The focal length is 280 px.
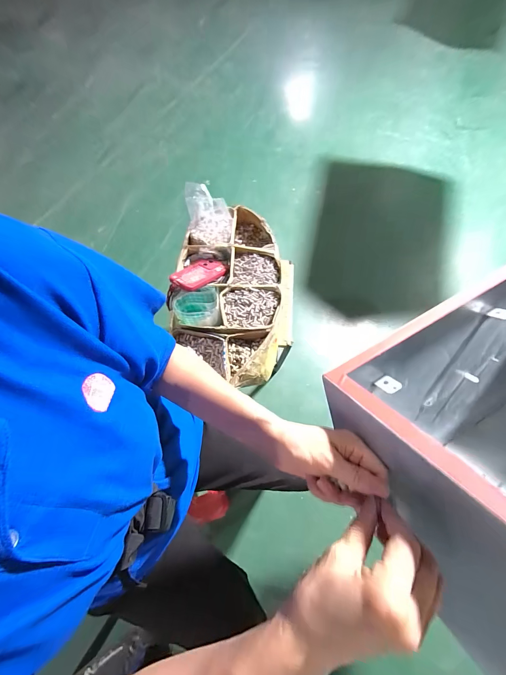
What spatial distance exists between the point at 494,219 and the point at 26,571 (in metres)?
2.272

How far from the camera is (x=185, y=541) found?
0.504m

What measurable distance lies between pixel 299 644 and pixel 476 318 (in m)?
0.418

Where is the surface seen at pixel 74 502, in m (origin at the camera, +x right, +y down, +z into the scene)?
(-0.131, 0.121, 0.195)

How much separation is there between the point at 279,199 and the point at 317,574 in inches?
64.11

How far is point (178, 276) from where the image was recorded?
2.430ft

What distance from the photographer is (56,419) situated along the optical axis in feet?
0.619

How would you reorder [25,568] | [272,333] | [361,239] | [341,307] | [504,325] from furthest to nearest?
1. [361,239]
2. [341,307]
3. [272,333]
4. [504,325]
5. [25,568]

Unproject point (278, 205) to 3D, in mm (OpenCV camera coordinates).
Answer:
(129, -696, 1553)

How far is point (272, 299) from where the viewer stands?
2.536ft

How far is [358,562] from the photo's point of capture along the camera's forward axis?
20.9cm

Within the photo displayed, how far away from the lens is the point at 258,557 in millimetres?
983

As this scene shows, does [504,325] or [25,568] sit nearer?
[25,568]

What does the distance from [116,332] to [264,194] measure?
5.116 feet

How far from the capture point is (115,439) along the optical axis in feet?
0.751

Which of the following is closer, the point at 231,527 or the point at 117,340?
the point at 117,340

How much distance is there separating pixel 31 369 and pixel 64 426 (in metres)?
0.046

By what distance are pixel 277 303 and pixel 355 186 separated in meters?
1.094

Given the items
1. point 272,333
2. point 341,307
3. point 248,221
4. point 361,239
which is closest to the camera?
point 272,333

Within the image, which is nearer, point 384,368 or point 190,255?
point 384,368

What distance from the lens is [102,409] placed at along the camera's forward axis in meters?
0.222

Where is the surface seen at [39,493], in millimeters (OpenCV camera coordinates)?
(-140, 101, 173)

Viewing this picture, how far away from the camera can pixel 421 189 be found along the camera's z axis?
59.42 inches
